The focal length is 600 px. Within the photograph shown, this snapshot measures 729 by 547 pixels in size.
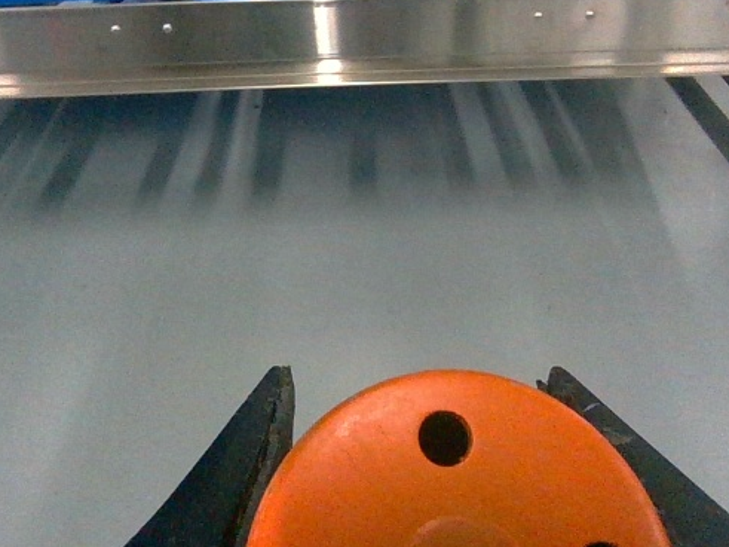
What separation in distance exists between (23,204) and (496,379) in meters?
1.123

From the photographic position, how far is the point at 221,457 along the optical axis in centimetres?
7.6

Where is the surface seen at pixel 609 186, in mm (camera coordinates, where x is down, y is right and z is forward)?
(-147, 413, 1000)

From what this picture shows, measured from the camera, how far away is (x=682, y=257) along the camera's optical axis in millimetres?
891

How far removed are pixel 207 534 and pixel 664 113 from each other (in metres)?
1.284

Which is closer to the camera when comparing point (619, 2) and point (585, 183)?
point (619, 2)

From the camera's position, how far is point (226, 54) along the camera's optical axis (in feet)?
2.252

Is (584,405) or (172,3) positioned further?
(172,3)

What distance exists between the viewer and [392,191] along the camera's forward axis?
1003mm

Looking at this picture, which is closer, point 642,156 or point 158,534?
point 158,534

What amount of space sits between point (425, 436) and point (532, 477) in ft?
0.041

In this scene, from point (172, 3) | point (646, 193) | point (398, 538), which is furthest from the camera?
point (646, 193)

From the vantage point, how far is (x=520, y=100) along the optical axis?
119.4 centimetres

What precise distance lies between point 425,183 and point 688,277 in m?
0.427

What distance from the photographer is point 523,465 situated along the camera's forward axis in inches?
2.73

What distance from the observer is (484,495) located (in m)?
0.063

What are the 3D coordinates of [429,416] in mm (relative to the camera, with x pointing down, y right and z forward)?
(16, 7, 68)

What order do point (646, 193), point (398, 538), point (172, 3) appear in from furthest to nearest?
point (646, 193)
point (172, 3)
point (398, 538)

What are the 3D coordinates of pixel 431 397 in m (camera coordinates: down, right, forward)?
(0.014, 0.008, 0.069)

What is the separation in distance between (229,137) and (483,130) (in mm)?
485

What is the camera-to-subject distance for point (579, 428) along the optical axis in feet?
0.233

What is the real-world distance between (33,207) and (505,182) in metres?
0.810

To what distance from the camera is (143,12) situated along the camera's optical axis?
650 mm
